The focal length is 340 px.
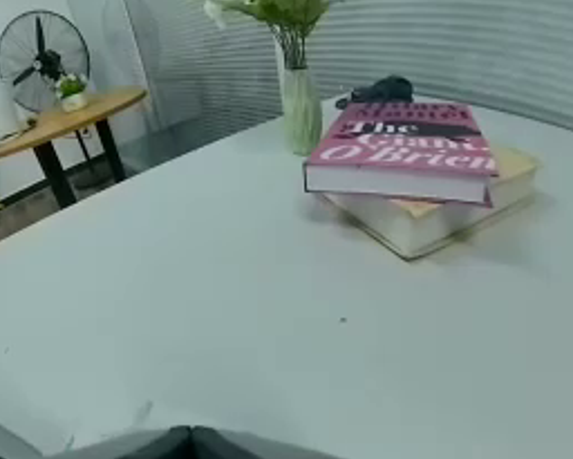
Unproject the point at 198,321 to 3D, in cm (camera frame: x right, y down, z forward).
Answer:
(-6.9, 7.4, 25.8)

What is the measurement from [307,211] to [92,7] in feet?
8.139

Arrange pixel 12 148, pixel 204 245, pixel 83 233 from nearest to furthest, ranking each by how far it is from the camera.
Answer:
pixel 204 245 → pixel 83 233 → pixel 12 148

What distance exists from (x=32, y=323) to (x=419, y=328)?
1.120 ft

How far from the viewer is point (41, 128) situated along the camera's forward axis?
3.997ft

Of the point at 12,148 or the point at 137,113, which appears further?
the point at 137,113

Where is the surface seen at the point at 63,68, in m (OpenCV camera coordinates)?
(-1.650, -1.328, 2.156)

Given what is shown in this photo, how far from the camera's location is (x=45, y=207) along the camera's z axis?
236.0cm

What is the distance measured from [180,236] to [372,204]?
20.5 centimetres

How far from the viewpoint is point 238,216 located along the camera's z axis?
1.288ft

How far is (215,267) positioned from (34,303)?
199 mm

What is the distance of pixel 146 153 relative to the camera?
7.636 ft

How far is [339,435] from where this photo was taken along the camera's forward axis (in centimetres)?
17.9

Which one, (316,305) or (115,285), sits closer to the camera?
(316,305)

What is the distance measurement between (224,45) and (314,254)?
3.935 ft

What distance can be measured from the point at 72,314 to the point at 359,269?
0.268m

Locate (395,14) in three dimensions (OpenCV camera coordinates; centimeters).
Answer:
(27.2, -49.7, 75.1)

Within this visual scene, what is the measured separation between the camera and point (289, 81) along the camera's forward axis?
1.558 feet

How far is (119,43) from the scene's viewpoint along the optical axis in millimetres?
1841

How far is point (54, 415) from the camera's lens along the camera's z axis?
7.12 inches

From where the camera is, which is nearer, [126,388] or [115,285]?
[126,388]

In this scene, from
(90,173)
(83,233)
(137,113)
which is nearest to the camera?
(83,233)

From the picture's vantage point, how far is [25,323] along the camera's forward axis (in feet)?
0.842
